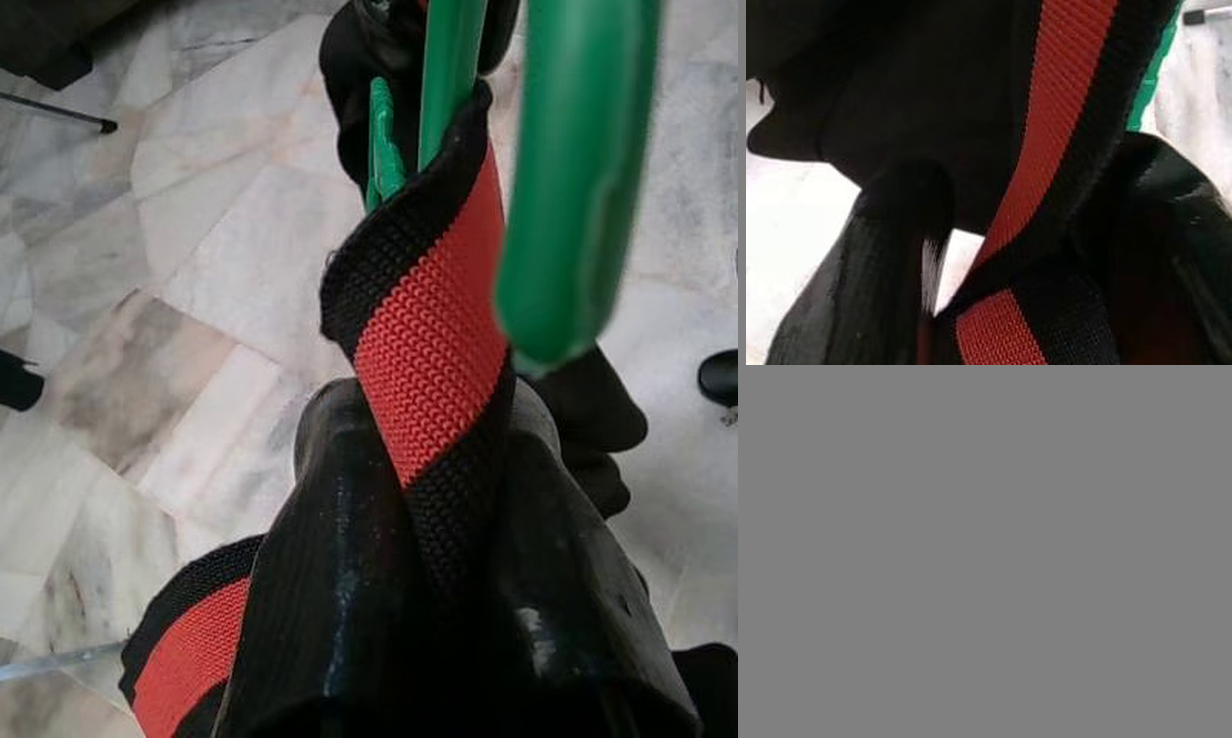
Q1. Which is the more faraway one, the point at column 769, row 252 or the point at column 1077, row 347?
A1. point at column 769, row 252

Q2. What's the distance from my viewpoint to the point at column 1128, row 351? I need it in cm.
A2. 7.8

Q3. How far from the camera would you say the point at column 1068, row 200 is? I need it in cm.
A3. 7.3

Q4. Can you tell how far the point at column 1173, row 251 is from the camera? I need it in cm.
A4. 6.8

Q5. Tell me the distance between the point at column 1026, row 238 and the point at column 1077, row 347. I need it in cm.
A5. 1.8

Q6. How far away does the point at column 1164, row 282 sit from the point where this was shot? I need it in cm.
A6. 6.9

Q7. Give me the range from the camera to the point at column 1026, row 238. I need it in cm.
A7. 8.0

